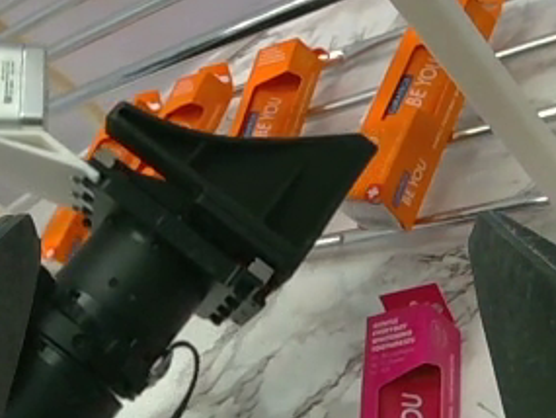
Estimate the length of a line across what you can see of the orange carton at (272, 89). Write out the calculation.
Real span ≈ 4.7 cm
Edge pixels: (249, 81), (310, 102)
Apparent span = √((310 − 249)² + (102 − 81)²) = 65 px
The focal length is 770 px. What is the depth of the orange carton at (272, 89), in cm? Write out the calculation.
Distance from the camera = focal length × real span / apparent span = 770 × 4.7 / 65 = 55.7 cm
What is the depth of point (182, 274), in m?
0.310
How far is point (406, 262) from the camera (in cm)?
45.3
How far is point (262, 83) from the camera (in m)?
0.552
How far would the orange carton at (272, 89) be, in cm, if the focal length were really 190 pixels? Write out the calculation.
Distance from the camera = focal length × real span / apparent span = 190 × 4.7 / 65 = 13.7 cm
